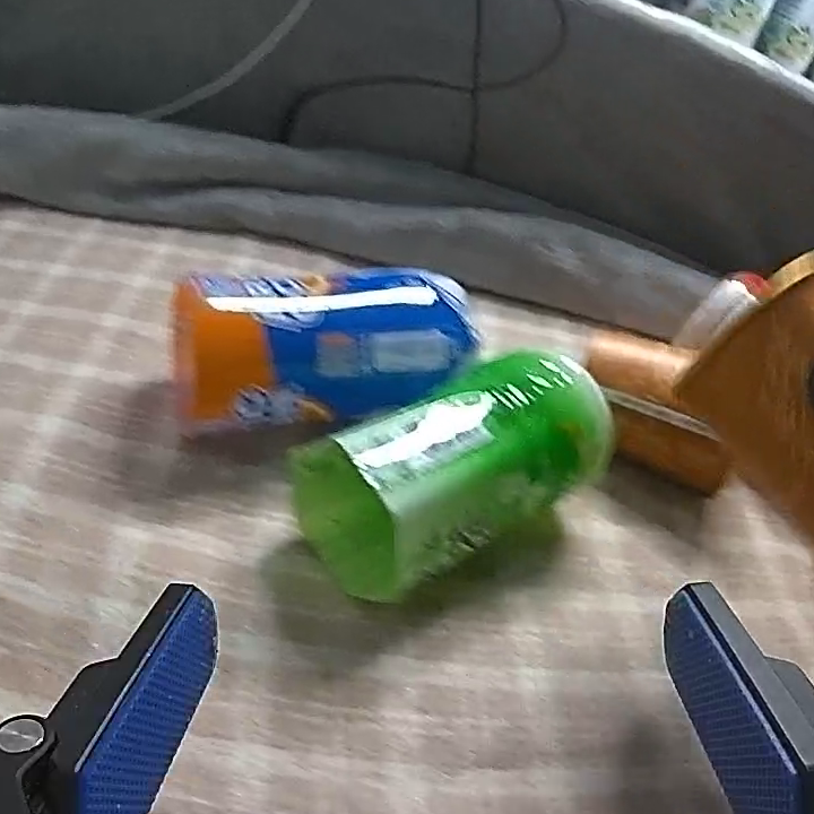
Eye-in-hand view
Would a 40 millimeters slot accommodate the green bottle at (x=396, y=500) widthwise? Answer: No.
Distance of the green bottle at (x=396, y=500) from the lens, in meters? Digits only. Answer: 0.212
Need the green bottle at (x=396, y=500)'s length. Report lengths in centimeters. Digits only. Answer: 12.7
